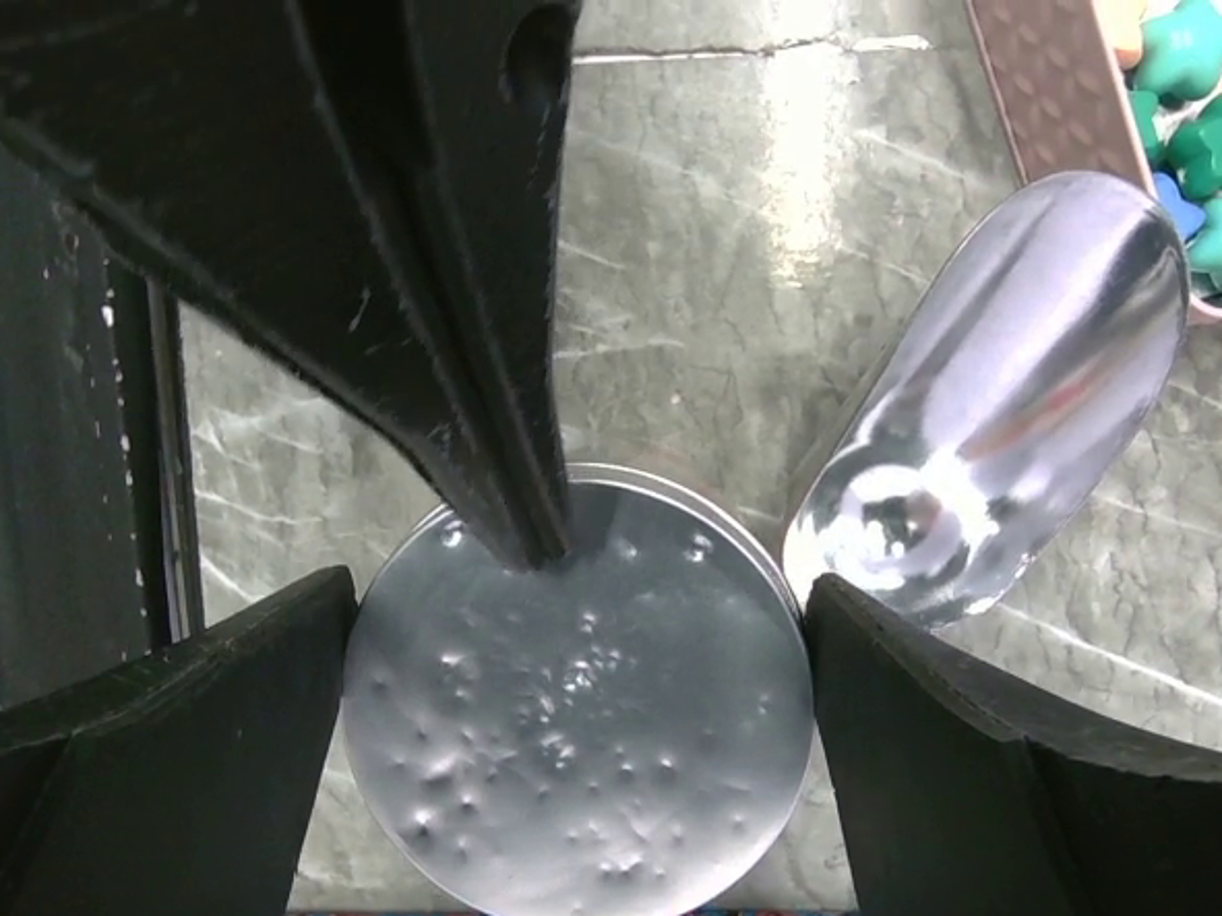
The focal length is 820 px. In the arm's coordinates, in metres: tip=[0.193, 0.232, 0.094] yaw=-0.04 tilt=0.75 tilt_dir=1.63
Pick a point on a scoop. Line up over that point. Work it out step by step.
Scoop: at (1003, 395)
Going straight down, the gripper lands at: (576, 593)
Gap right in the image: about 0.086 m
Gap up in the image: about 0.036 m
Image right, in the arm's axes = (cos(yaw), sin(yaw)) = (cos(-0.04), sin(-0.04)) = (0.999, -0.040)
Image up, in the arm's axes = (-sin(yaw), cos(yaw)) = (0.040, 0.999)
Move = gap right * image right + gap up * image up = 0.086 * (0.999, -0.040) + 0.036 * (0.040, 0.999) = (0.087, 0.033) m
Goal = tip + move = (0.193, 0.232) + (0.087, 0.033) = (0.280, 0.265) m
Length of the move = sqrt(0.087^2 + 0.033^2) = 0.093 m
Lined up to begin with (within 0.02 m)? 0.093 >= 0.02, so no
